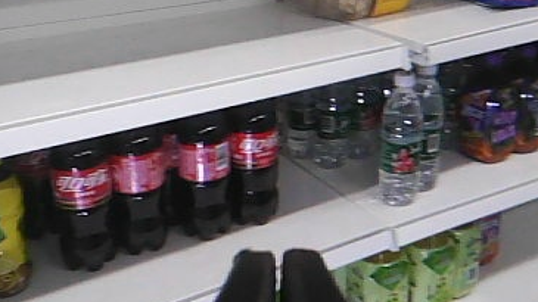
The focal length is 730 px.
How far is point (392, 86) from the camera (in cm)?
123.1
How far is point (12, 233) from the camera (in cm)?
95.5
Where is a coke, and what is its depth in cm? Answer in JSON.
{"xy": [81, 184], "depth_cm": 97.5}
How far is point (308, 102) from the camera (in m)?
1.32
